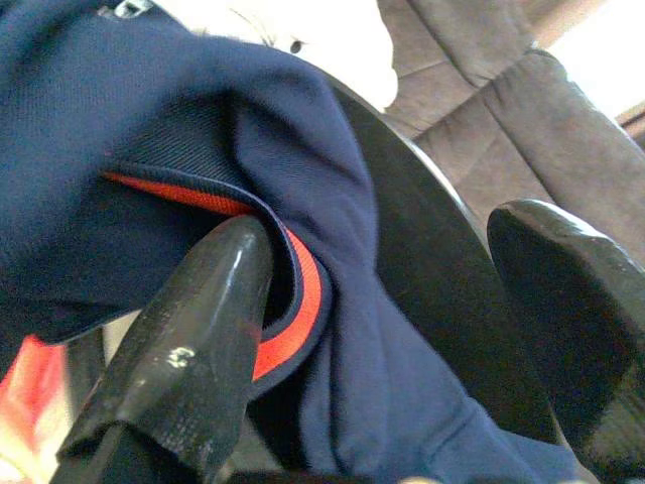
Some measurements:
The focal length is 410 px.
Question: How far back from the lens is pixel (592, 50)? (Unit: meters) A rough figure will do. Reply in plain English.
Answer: Relative to the camera, pixel (592, 50) sits at a depth of 1.01 m.

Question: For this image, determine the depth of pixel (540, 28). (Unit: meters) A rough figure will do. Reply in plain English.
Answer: The z-distance from the camera to pixel (540, 28) is 0.99 m.

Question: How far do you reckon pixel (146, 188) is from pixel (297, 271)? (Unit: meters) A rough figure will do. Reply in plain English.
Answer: A string stretched from pixel (146, 188) to pixel (297, 271) would measure 0.04 m.

